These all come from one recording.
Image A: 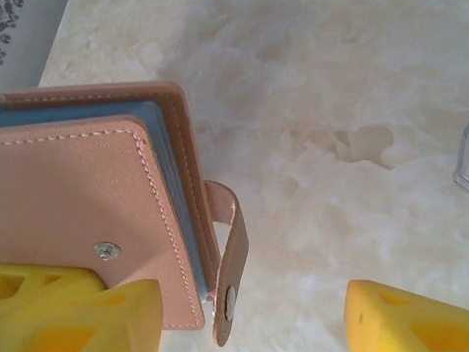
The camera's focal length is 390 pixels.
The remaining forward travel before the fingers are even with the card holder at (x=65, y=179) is 2.9 centimeters.
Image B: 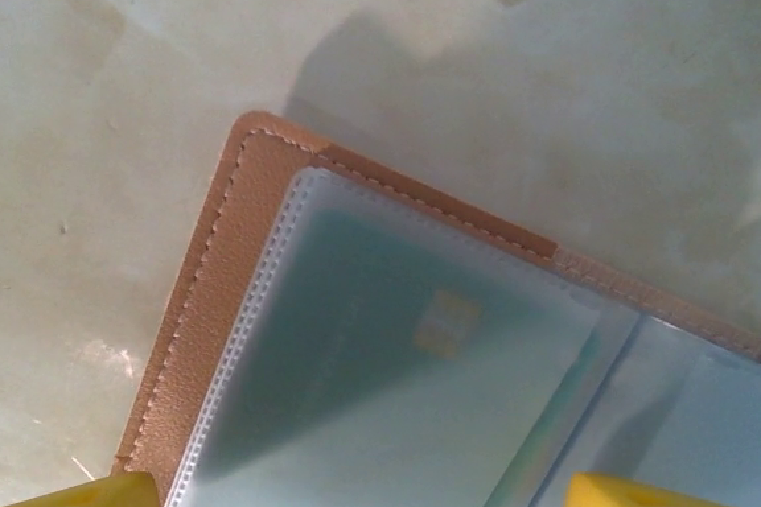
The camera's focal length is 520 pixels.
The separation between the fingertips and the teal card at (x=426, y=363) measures 2.7 centimeters.
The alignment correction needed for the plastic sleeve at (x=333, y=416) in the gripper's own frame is 0.5 centimeters to the left and 1.2 centimeters up.
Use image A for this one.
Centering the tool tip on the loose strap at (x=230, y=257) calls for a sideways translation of 0.9 centimeters to the left.
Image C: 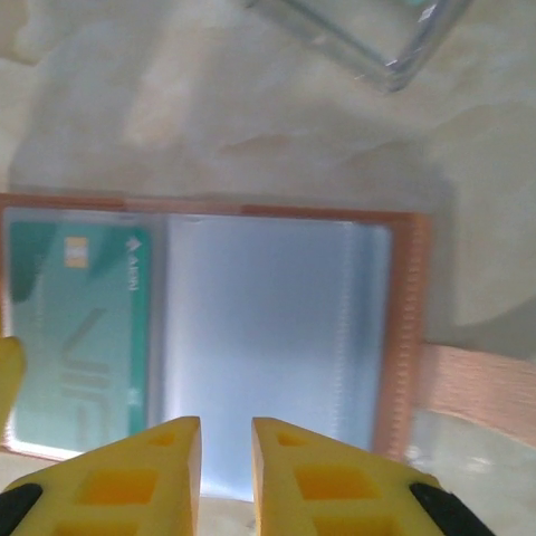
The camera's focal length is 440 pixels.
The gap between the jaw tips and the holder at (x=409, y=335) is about 7.5 centimeters.
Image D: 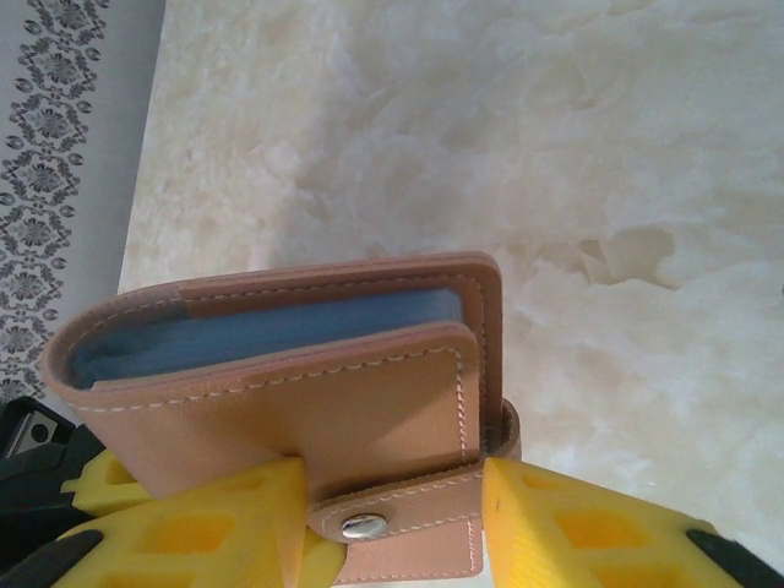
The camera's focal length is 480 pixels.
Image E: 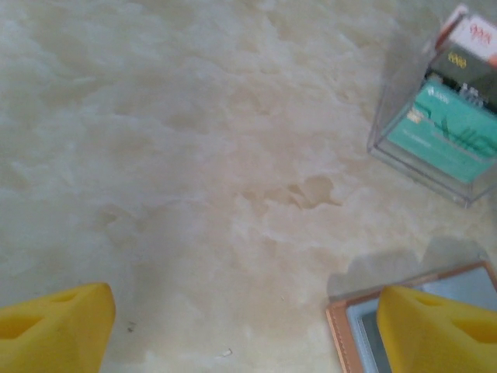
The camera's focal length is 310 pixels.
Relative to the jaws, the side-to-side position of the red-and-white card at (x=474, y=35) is 18.5 centimeters to the right.
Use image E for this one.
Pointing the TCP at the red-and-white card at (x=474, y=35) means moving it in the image up.
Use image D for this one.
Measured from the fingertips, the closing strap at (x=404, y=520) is 1.8 centimeters away.
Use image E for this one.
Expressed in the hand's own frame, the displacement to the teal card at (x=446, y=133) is 16.7 centimeters to the right, 0.3 centimeters up and 17.8 centimeters forward.
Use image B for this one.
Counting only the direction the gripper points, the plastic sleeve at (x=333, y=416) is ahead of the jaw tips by 0.9 centimeters.
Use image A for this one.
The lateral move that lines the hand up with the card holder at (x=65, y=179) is 5.5 centimeters to the left.
